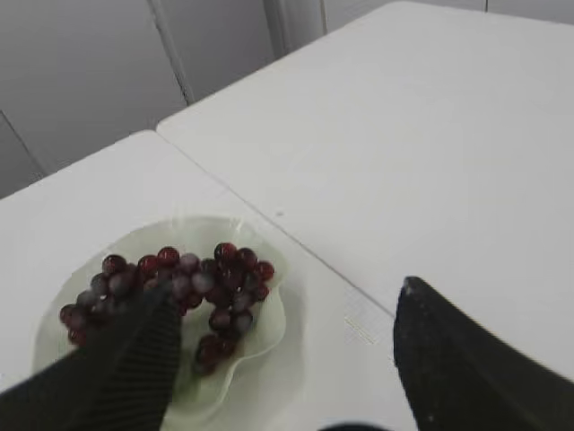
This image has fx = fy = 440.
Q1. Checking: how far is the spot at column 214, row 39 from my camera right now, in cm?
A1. approx. 126.3 centimeters

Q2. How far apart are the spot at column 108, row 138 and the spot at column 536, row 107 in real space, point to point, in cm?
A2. approx. 101.4 centimeters

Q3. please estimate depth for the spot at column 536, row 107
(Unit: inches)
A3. approx. 22.6 inches

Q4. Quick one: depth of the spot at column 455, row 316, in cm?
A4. approx. 9.5 centimeters

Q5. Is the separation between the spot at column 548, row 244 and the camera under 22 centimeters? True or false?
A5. false

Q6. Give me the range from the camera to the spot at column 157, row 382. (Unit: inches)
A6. approx. 3.9 inches

